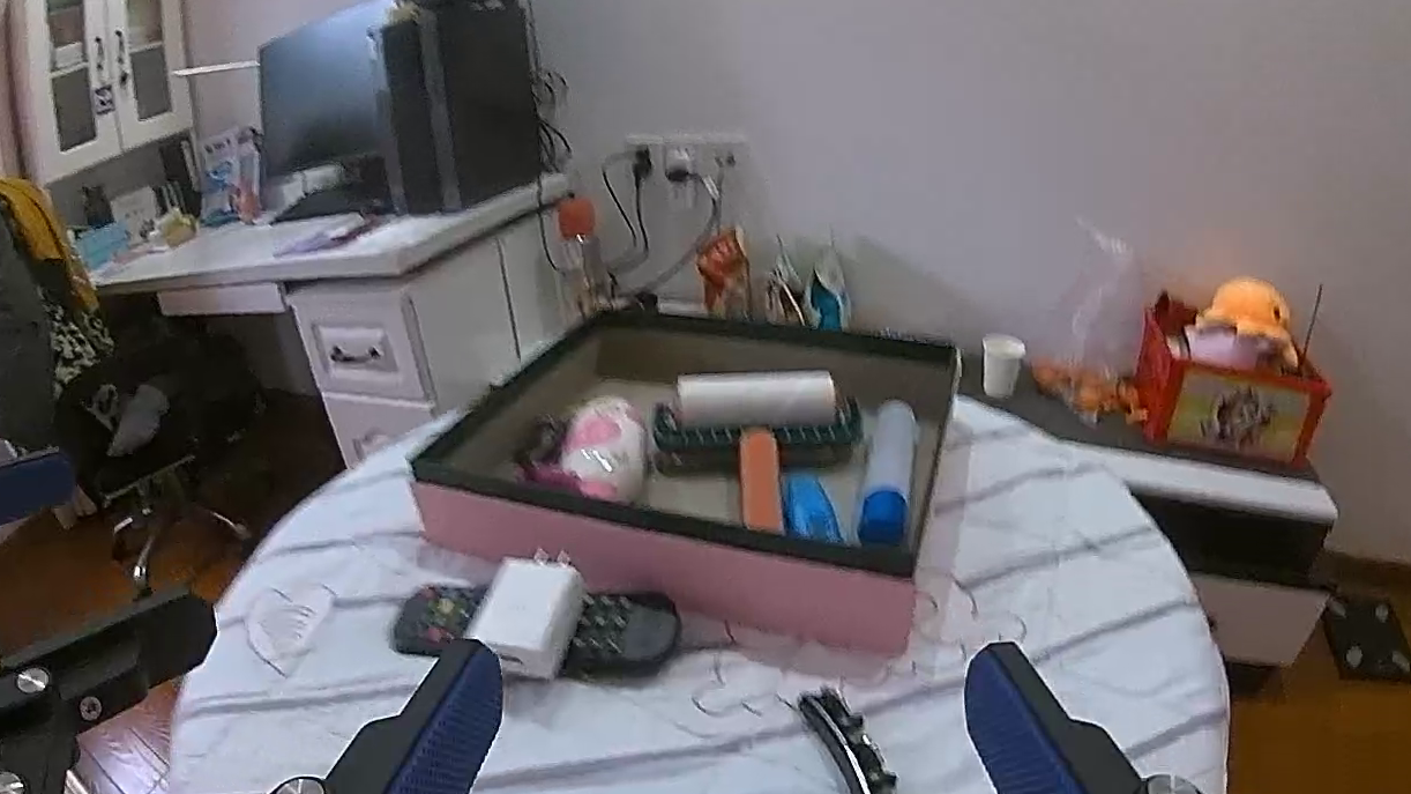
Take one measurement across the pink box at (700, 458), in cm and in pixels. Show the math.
Actual size ≈ 28.5 cm
Edges: (466, 414), (928, 501)
Apparent size = √((928 − 466)² + (501 − 414)²) = 470 px
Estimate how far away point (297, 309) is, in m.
1.046
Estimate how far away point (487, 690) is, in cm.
10.6
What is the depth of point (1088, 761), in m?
0.077
